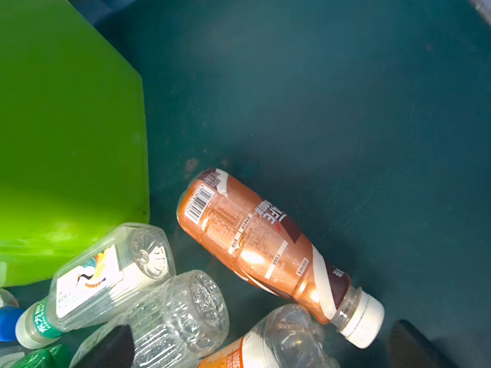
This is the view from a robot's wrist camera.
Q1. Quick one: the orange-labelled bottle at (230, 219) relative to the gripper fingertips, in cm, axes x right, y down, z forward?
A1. (-1.4, -2.4, 10.7)

